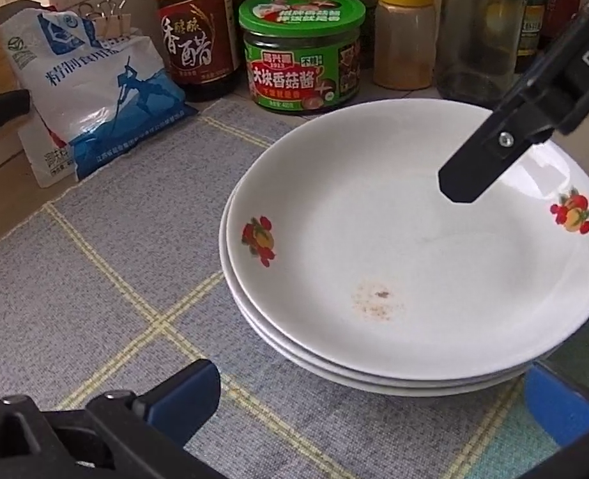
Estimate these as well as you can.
The camera is separated from the spot at (120, 51) by 14.1 inches.
The spot at (485, 465) lies at roughly 6.6 inches from the camera.
Going straight from the spot at (395, 413) to the spot at (287, 129) covers 9.4 inches.
As for the spot at (196, 11) and the spot at (395, 413), the farther away is the spot at (196, 11).
From the lens, the spot at (418, 163) is about 10.3 inches away.
Between the spot at (422, 225) and the spot at (287, 129), the lens is nearest to the spot at (422, 225).
distance from the spot at (196, 11) to the spot at (485, 465) is roughly 14.7 inches
